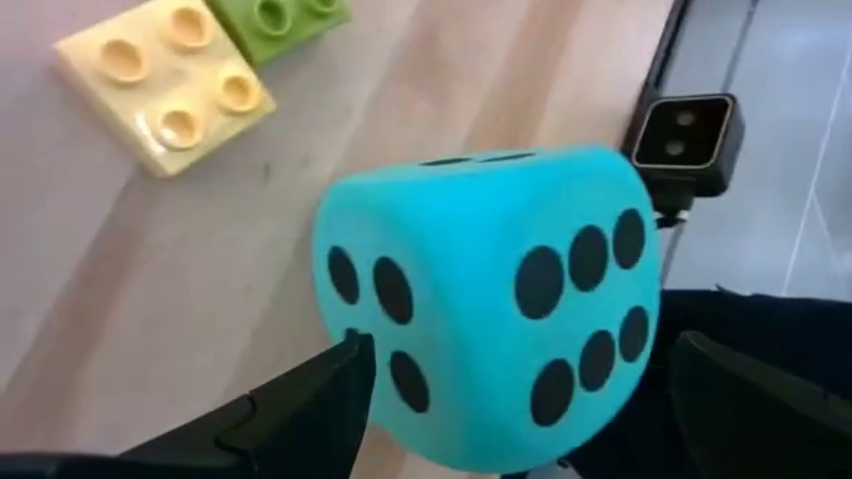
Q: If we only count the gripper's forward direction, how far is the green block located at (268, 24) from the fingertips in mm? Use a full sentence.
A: In the pointing direction, the distance still to close between the jaws and the green block located at (268, 24) is 36mm.
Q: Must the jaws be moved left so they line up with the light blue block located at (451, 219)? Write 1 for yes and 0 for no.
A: 1
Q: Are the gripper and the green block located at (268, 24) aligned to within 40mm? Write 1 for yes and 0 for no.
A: 0
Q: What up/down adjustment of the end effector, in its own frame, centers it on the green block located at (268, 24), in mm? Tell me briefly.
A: It's 72mm up in the gripper's frame.
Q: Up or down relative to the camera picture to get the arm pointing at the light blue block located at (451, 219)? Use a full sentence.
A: Seen from the hand camera, aiming at the light blue block located at (451, 219) calls for a shift up.
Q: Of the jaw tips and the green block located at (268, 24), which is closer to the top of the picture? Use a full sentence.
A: The green block located at (268, 24) is nearer the top of the picture than the jaw tips.
